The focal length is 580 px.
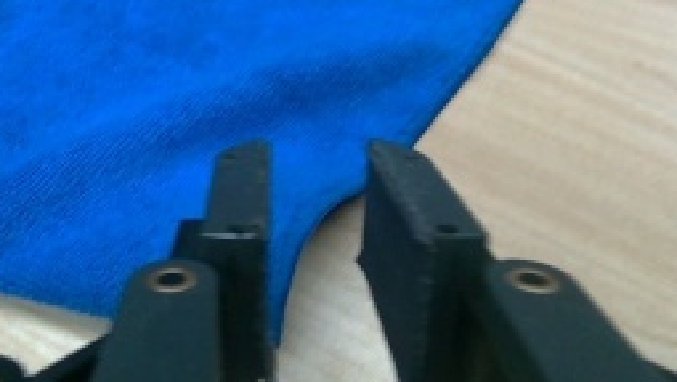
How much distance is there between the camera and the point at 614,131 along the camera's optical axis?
0.196m

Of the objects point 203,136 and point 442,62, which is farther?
point 442,62

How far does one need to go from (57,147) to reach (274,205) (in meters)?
0.070

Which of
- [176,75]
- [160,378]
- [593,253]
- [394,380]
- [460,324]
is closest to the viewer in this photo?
[160,378]

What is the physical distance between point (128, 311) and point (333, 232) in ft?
0.353

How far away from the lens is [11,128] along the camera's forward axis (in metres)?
0.176

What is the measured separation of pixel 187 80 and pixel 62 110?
4.3cm

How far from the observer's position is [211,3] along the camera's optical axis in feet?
0.702

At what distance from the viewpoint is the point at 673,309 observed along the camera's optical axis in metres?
0.164

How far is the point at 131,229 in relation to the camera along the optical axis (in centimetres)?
15.7

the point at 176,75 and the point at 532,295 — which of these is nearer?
the point at 532,295

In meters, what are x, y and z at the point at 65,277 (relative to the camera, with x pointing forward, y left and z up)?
(0.146, 0.072, -0.023)

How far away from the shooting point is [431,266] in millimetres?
77

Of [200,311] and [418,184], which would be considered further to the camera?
[418,184]

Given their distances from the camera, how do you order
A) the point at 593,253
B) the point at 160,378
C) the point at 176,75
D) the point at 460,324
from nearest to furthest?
the point at 160,378 → the point at 460,324 → the point at 593,253 → the point at 176,75

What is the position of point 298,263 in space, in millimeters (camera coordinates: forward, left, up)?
(162, 12, -20)

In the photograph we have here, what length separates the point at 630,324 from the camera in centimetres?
16.1

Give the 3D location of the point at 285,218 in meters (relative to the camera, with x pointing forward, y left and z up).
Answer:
(0.164, 0.015, -0.008)

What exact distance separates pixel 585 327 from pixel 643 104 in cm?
16.2

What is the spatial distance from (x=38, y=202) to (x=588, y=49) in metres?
0.193

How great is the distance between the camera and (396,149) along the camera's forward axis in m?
0.108

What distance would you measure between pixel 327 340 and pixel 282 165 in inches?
2.13

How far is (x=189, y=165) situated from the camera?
6.82 inches
